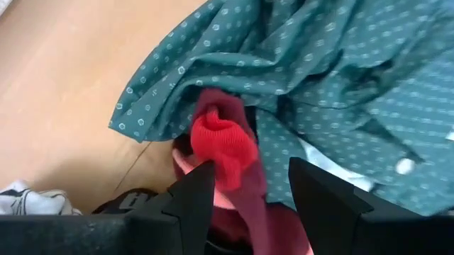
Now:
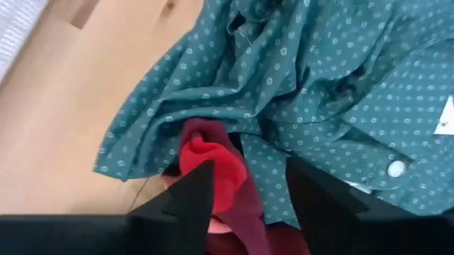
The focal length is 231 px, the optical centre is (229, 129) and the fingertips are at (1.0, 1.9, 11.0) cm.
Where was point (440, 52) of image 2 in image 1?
out of view
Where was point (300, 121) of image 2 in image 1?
[322, 104]
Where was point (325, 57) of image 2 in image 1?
[360, 42]
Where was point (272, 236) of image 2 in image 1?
[272, 215]
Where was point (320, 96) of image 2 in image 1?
[345, 83]
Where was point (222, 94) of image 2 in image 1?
[257, 64]
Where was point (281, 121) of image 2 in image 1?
[301, 102]
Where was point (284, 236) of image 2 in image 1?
[284, 216]
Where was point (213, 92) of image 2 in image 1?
[248, 61]
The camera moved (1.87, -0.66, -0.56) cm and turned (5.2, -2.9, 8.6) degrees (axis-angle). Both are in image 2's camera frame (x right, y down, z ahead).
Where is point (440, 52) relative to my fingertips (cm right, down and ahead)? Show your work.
Match in image 1: out of view, so can't triangulate
Depth ~ 15.7 cm
Right of the camera ~ 14.6 cm
Down from the camera ~ -5.3 cm
Offset = (right, down, depth) - fingertips = (14.6, -5.3, 15.7) - (1.0, 1.9, 11.0) = (13.6, -7.2, 4.7) cm
Is that point where the fingertips would close? no
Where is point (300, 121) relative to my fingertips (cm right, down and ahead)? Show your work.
Match in image 1: (322, 104)
Lens distortion: small
Without the rotation = (322, 104) rotated by (-5.2, 2.9, -8.6) degrees = (332, 110)
Disparity in x = 332 - 300 = 32 px
Pixels from centre = 332 - 229 = 103 px
Depth = (focal length * move right - pixels from centre * move ahead) / disparity = (231 * 1.87 - 103 * (-0.56)) / 32 = (431.97 - (-57.68)) / 32 = 489.65 / 32 = 15.3 cm
Right of the camera = (x - centre x) * depth / focal length = (300 - 229) * 15.3 / 231 = 4.7 cm
Down from the camera = (y - centre y) * depth / focal length = (121 - 129) * 15.3 / 231 = -0.5 cm
Offset = (right, down, depth) - fingertips = (4.7, -0.5, 15.3) - (1.0, 1.9, 11.0) = (3.7, -2.4, 4.3) cm
Is that point where the fingertips would close? no
